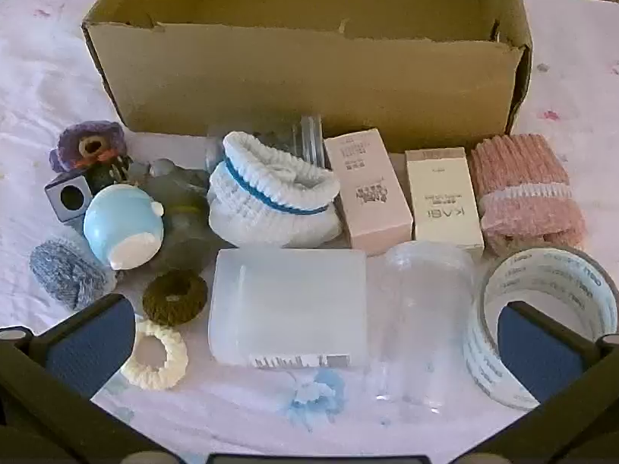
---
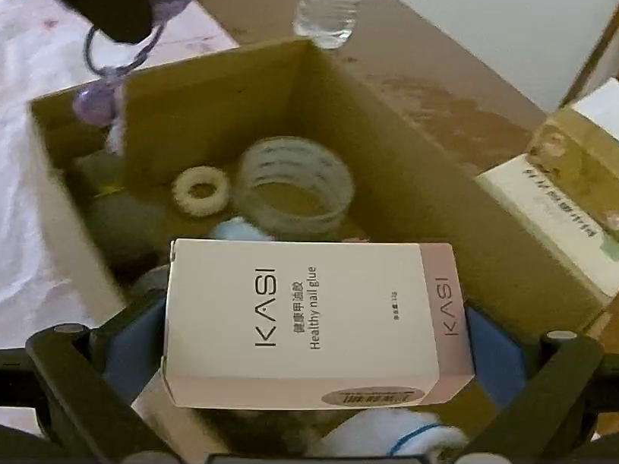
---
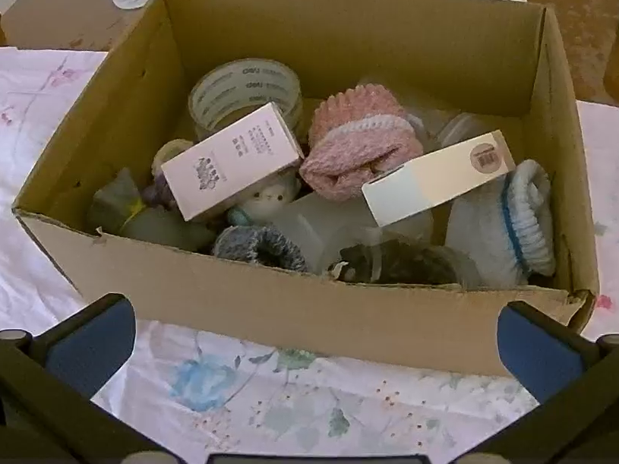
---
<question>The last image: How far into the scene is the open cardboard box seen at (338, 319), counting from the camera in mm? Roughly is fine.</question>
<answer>265 millimetres</answer>
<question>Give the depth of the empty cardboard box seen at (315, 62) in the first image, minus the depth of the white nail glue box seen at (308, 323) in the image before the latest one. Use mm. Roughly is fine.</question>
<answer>227 millimetres</answer>
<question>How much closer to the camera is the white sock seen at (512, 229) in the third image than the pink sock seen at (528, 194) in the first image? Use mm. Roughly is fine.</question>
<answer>48 millimetres</answer>
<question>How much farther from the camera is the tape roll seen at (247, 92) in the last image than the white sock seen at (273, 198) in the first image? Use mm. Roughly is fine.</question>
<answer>141 millimetres</answer>
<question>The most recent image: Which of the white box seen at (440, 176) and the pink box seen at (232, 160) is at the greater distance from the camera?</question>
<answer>the pink box</answer>
